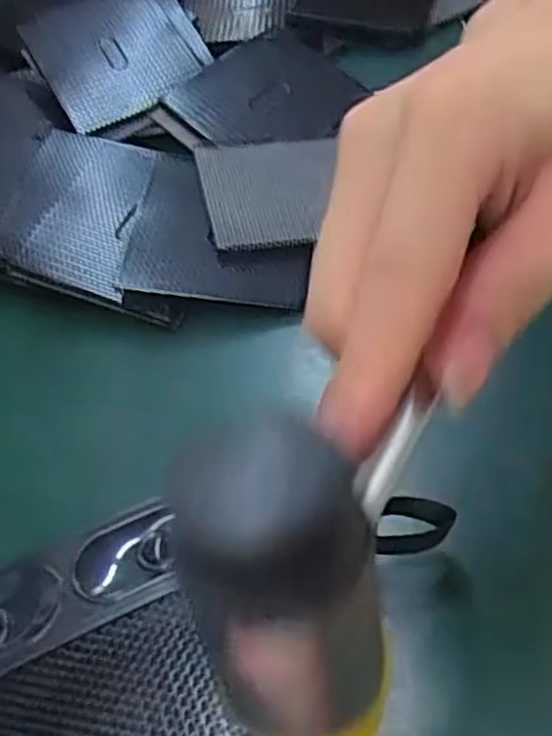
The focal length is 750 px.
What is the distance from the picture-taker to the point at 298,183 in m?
0.451

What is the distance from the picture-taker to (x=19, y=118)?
0.512m

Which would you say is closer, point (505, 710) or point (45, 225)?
point (505, 710)

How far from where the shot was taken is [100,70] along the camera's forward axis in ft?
1.681

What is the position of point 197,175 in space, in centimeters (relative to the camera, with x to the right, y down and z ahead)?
(-4.7, -11.7, 45.7)

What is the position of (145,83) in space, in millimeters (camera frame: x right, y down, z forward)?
(-86, -190, 505)

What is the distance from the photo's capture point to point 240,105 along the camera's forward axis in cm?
49.0

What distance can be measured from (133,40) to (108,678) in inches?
17.17

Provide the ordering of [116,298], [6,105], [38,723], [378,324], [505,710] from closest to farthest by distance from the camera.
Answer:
[378,324] → [38,723] → [505,710] → [116,298] → [6,105]

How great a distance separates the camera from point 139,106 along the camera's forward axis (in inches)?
19.72

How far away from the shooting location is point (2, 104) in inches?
20.79

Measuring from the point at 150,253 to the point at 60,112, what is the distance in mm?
153

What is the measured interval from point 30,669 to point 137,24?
444 millimetres

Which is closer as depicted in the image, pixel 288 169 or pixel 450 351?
pixel 450 351

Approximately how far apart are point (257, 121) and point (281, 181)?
6.2 centimetres

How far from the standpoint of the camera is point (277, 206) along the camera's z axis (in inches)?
16.97

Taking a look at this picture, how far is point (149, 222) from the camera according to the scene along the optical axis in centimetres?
43.1

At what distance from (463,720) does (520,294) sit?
169mm

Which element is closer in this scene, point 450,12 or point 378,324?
point 378,324

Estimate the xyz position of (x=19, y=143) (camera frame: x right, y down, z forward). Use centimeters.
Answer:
(-16.6, -14.6, 49.9)

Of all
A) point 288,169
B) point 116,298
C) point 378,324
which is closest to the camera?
point 378,324

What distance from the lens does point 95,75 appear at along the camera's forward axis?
51.1 centimetres

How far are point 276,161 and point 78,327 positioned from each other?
6.36 inches
